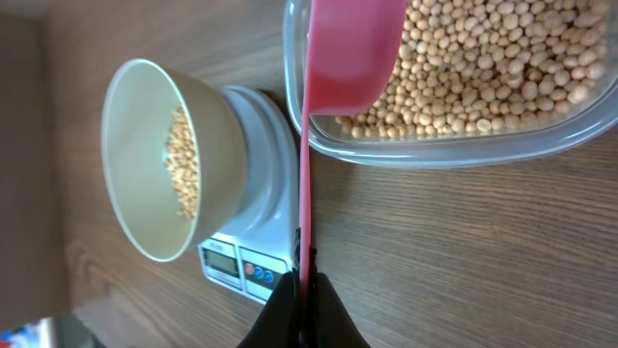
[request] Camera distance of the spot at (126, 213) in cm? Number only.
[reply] 30.9
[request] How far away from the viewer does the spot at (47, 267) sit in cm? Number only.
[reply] 82.9
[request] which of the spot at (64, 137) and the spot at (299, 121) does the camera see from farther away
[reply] spot at (64, 137)
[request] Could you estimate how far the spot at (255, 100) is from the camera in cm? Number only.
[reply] 27.9
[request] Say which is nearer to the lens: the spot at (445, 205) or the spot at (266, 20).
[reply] spot at (445, 205)
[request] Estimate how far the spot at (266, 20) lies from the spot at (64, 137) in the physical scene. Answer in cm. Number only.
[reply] 70.8
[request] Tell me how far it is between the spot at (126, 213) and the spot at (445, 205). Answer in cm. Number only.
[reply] 28.9
